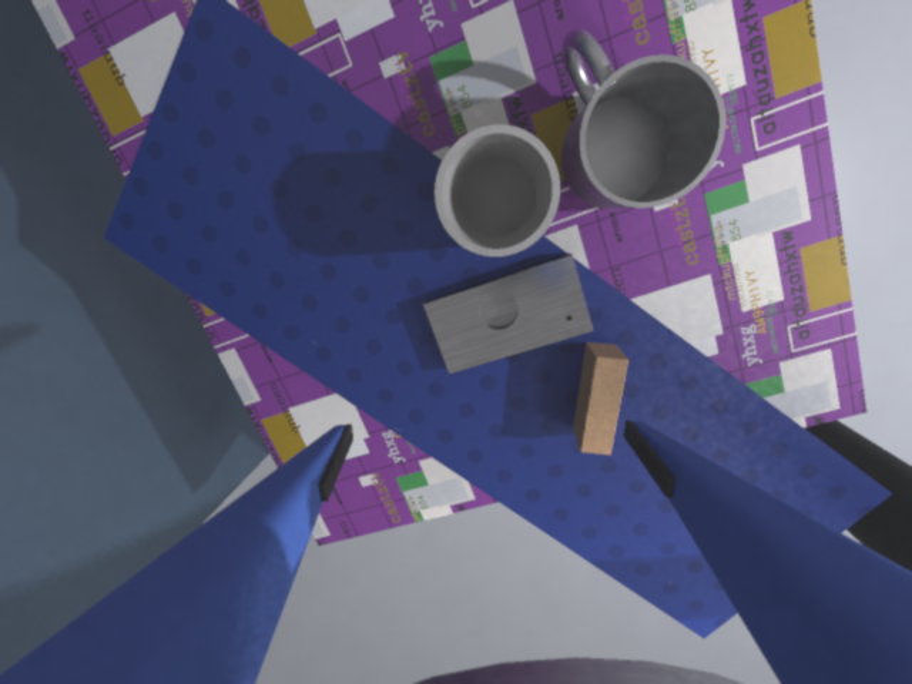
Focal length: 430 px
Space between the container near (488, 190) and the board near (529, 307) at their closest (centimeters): 2 cm
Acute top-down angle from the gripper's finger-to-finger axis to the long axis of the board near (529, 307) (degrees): 19°
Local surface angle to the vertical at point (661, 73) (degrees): 0°
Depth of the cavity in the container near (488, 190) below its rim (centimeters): 7 cm
